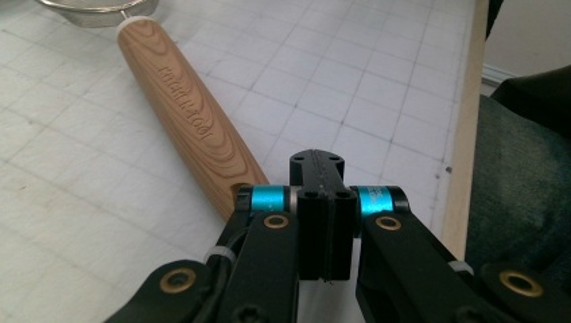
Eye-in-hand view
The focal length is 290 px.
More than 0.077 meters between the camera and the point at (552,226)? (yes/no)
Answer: Yes
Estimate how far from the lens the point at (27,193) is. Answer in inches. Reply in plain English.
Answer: Looking through the camera, the point at (27,193) is about 4.4 inches away.
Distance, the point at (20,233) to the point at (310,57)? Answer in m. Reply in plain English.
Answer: Taking depth into account, the point at (20,233) and the point at (310,57) are 0.147 meters apart.
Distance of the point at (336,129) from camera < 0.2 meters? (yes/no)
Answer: Yes
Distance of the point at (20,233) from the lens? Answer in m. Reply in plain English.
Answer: From where the picture was taken, the point at (20,233) is about 0.104 meters away.
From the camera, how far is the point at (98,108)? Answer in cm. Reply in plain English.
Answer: The point at (98,108) sits 13.4 centimeters from the camera.
